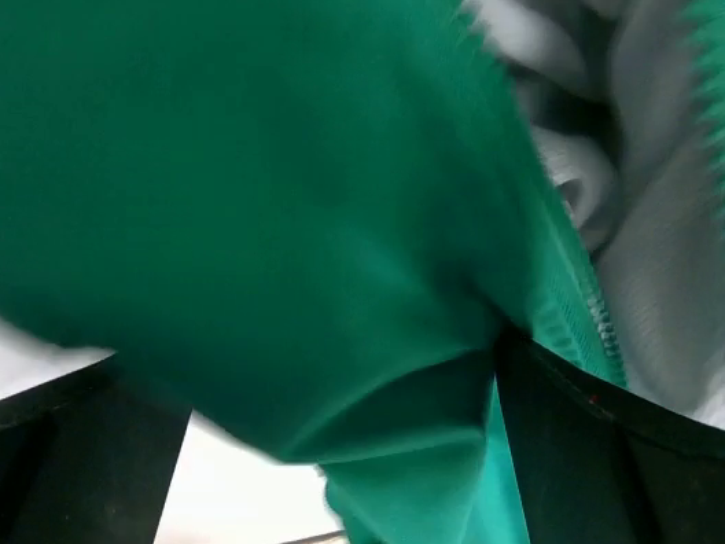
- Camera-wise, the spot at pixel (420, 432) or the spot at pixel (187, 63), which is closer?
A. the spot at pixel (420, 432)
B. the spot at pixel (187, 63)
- B
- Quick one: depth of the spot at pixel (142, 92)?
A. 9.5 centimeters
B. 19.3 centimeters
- A
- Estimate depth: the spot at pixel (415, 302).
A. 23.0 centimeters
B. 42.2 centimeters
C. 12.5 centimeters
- C
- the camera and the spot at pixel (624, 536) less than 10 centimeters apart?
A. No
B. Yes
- B
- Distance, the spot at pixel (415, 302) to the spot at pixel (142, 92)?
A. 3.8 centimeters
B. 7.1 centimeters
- B
